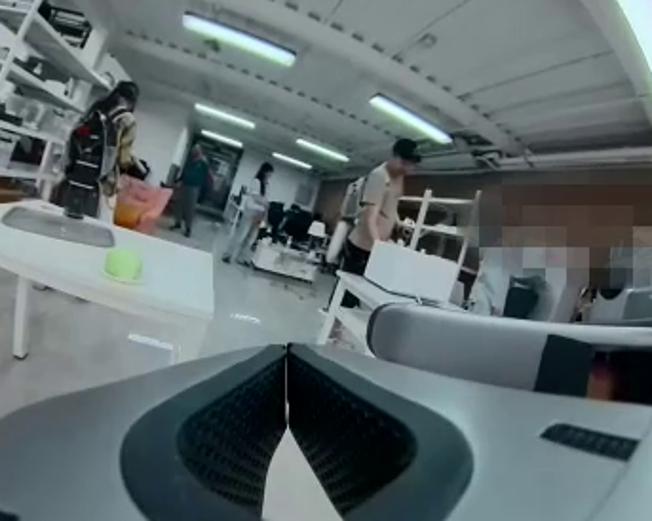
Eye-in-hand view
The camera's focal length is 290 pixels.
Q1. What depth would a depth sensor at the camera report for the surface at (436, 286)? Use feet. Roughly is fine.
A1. 6 feet

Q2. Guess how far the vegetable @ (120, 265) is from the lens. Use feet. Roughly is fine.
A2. 2 feet

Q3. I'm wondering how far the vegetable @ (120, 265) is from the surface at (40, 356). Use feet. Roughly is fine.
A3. 4 feet

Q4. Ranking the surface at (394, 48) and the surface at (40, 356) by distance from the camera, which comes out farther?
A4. the surface at (394, 48)

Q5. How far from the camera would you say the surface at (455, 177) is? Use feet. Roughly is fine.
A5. 15 feet

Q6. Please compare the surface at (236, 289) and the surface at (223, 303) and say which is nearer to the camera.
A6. the surface at (223, 303)

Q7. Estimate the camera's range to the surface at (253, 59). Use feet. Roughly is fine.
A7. 11 feet

